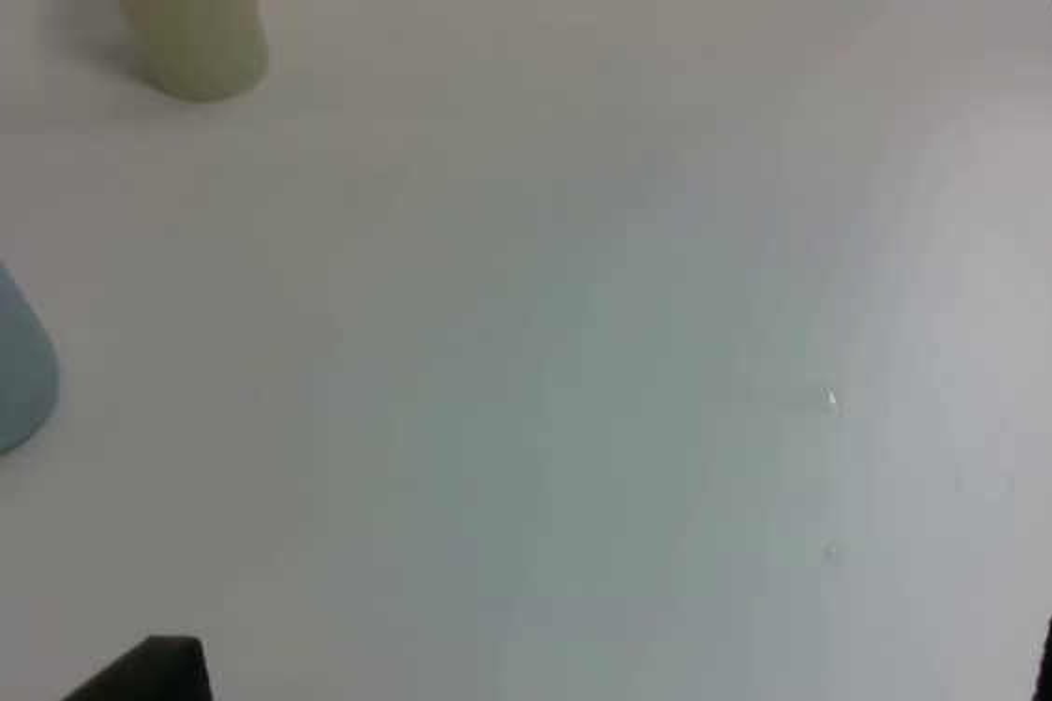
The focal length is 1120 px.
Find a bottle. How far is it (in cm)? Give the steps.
Pixel: (206, 45)
Edges: (146, 51), (265, 51)
Size in the image = 265 − 146 = 119 px
True size ≈ 5.3 cm
Depth = focal length × true size ÷ size in the image = 1120 × 5.3 ÷ 119 = 49.9 cm
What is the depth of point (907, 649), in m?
0.37
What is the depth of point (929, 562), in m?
0.39
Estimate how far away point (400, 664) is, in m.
0.37
